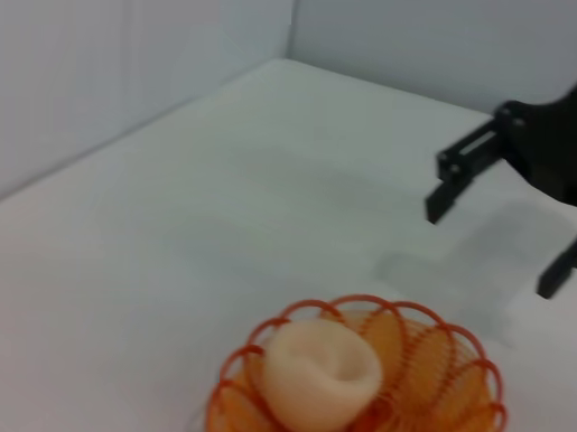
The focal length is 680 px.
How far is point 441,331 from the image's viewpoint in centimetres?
39.5

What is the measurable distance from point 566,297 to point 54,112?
428 millimetres

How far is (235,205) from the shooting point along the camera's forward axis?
573 mm

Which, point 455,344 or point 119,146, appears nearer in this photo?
point 455,344

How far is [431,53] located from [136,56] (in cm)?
43.7

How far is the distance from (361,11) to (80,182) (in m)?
0.51

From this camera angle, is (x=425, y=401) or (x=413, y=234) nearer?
(x=425, y=401)

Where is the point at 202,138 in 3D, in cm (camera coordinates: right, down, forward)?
(-8.6, -7.8, 67.9)

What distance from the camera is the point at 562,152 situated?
389 millimetres

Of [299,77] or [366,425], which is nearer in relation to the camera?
[366,425]

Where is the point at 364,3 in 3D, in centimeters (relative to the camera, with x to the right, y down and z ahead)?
(10.1, -28.3, 91.8)

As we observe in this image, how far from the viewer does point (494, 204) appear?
0.65m

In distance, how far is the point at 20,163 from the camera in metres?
0.53

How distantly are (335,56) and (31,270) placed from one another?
0.62 metres

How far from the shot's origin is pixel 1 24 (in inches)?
18.40

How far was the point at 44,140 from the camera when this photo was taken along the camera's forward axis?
0.55 metres

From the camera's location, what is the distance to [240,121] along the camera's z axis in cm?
73.1

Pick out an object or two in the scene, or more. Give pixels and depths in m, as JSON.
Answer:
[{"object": "pastry", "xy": [318, 376], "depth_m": 0.329}, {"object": "basket", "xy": [461, 402], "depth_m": 0.365}]
